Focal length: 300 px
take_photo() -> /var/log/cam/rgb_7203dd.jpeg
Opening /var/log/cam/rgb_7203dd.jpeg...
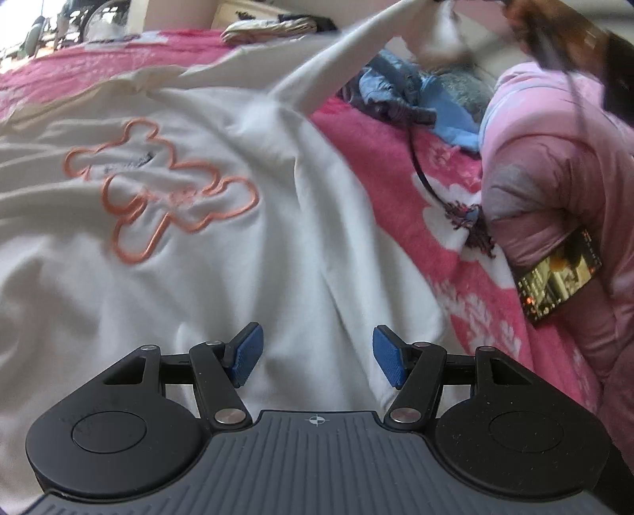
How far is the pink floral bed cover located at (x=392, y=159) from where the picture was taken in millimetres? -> 413 millimeters
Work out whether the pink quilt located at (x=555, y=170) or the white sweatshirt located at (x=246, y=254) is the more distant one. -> The pink quilt
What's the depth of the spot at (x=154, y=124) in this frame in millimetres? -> 244 millimeters
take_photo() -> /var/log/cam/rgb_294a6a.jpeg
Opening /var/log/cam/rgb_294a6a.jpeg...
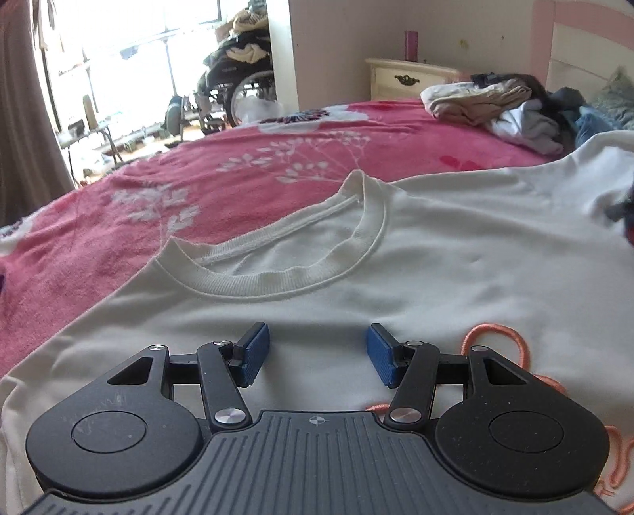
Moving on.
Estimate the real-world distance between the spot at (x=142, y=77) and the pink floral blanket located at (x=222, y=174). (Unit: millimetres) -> 2741 millimeters
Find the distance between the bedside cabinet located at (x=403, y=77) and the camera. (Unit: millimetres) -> 1112 millimeters
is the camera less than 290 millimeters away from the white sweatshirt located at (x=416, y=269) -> Yes
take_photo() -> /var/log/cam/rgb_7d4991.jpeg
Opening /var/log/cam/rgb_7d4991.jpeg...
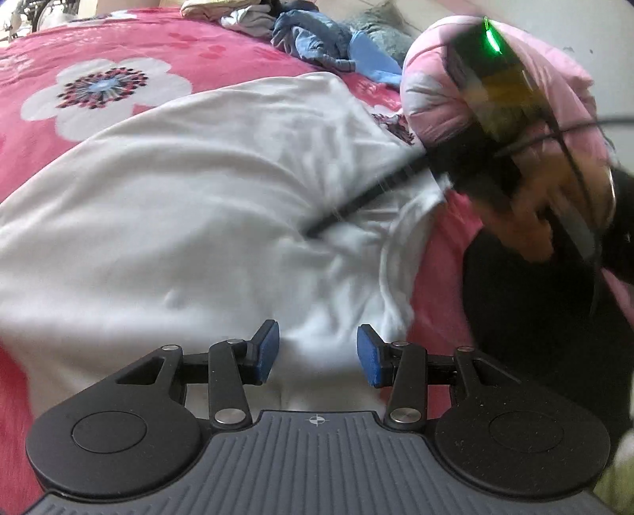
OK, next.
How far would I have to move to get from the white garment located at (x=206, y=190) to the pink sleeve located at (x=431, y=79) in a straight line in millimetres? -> 427 millimeters
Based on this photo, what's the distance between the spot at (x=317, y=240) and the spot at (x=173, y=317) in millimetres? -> 120 millimeters
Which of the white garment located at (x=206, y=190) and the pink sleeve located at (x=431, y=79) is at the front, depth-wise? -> The white garment
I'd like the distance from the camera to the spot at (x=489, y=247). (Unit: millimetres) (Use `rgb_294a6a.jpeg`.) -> 207 millimeters
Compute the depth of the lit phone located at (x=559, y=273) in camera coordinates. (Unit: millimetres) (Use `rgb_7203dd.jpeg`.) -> 304 millimeters
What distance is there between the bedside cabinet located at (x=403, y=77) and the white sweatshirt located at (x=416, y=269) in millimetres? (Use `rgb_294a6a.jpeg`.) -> 1278 millimeters
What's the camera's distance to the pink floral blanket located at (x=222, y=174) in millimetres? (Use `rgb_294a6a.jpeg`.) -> 329 millimeters
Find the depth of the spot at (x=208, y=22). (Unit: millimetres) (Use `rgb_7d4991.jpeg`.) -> 556 millimeters
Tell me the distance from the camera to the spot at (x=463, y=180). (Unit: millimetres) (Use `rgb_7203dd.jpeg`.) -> 491 millimeters
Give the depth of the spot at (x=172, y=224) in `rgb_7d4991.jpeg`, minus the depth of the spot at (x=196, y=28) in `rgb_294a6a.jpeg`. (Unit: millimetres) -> -1777 millimeters
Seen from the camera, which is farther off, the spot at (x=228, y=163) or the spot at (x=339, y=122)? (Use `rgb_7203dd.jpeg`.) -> The spot at (x=339, y=122)
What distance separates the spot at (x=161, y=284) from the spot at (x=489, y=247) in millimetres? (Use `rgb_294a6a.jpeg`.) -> 251 millimeters
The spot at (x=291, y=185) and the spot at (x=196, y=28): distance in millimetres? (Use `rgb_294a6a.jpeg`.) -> 2883 millimeters
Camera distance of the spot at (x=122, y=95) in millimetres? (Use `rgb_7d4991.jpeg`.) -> 249 millimeters
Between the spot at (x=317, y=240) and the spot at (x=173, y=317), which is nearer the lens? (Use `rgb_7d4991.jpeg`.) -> The spot at (x=173, y=317)
